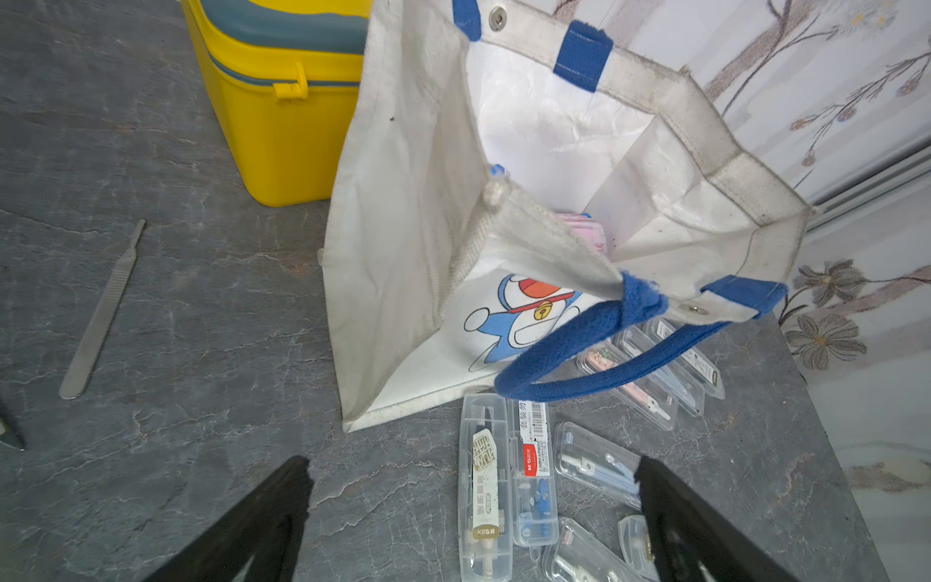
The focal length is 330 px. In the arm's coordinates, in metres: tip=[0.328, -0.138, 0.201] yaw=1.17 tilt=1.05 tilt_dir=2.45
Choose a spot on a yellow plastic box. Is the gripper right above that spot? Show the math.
Yellow plastic box: pixel (279, 51)
Going straight down, the gripper lands at: (362, 480)
Offset right in the picture ≈ -0.104 m
Offset up in the picture ≈ 0.202 m
Picture right, in the arm's axes = (cos(yaw), sin(yaw)) = (cos(1.17), sin(1.17)) = (0.390, 0.921)
Picture up, in the arm's axes = (-sin(yaw), cos(yaw)) = (-0.921, 0.390)
Move = offset right × picture right + offset up × picture up = -0.104 × (0.390, 0.921) + 0.202 × (-0.921, 0.390) = (-0.227, -0.017) m
Goal = tip + move = (0.328, -0.138) + (-0.227, -0.017) = (0.101, -0.155) m
Distance to move = √((-0.227)² + (-0.017)²) = 0.228 m
Lined up (within 0.02 m)? 0.228 ≥ 0.02, so no
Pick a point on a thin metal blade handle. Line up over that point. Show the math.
Thin metal blade handle: pixel (95, 334)
Going straight down, the gripper lands at: (362, 480)
Offset right in the picture ≈ -0.179 m
Offset up in the picture ≈ 0.076 m
Picture right, in the arm's axes = (cos(yaw), sin(yaw)) = (cos(1.17), sin(1.17)) = (0.390, 0.921)
Picture up, in the arm's axes = (-sin(yaw), cos(yaw)) = (-0.921, 0.390)
Move = offset right × picture right + offset up × picture up = -0.179 × (0.390, 0.921) + 0.076 × (-0.921, 0.390) = (-0.140, -0.135) m
Goal = tip + move = (0.328, -0.138) + (-0.140, -0.135) = (0.188, -0.273) m
Distance to move = √((-0.140)² + (-0.135)²) = 0.194 m
Already lined up (within 0.02 m)? 0.194 ≥ 0.02, so no
